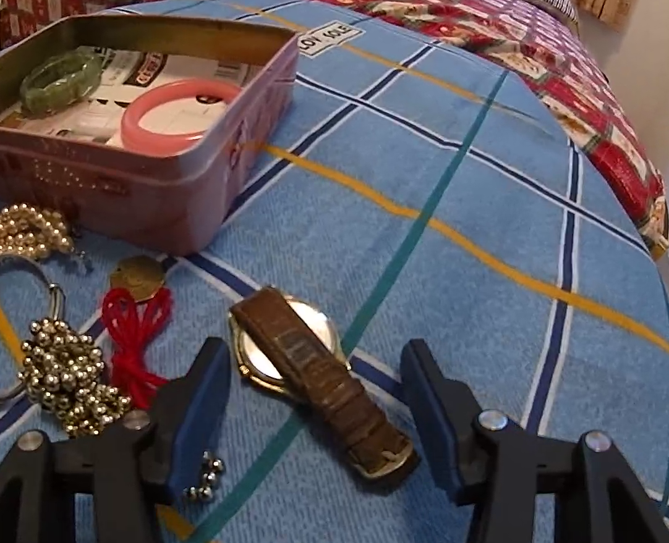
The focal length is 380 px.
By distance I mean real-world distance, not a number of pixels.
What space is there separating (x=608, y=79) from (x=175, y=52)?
7.860ft

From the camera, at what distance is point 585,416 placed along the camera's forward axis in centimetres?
12.0

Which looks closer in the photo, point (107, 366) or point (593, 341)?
point (107, 366)

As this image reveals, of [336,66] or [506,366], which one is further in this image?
[336,66]

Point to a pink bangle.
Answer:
(176, 114)

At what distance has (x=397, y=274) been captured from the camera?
15.3 centimetres

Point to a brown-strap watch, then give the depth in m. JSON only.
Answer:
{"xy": [318, 374], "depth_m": 0.114}

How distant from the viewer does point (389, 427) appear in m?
0.107

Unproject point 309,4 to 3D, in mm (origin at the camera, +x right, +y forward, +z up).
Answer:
(-24, 342, 294)

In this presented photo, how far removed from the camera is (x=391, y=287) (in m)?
0.149

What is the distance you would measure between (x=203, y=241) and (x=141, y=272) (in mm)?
28

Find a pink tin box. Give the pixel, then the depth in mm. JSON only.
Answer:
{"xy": [89, 176], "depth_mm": 117}

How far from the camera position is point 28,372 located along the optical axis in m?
0.091

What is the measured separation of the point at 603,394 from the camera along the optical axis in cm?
12.5

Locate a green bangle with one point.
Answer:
(62,83)

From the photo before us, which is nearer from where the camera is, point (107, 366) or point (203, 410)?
point (203, 410)

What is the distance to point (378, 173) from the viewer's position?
7.60 inches

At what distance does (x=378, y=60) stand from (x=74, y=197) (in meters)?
0.258

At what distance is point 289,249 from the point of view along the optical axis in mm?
155

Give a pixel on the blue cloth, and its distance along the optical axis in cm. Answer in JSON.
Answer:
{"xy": [448, 201], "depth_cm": 18.6}

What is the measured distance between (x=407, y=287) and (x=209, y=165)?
8.8 centimetres

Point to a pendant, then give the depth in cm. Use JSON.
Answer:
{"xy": [136, 324], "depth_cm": 11.8}

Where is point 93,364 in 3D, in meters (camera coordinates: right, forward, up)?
(-0.077, 0.102, -0.031)
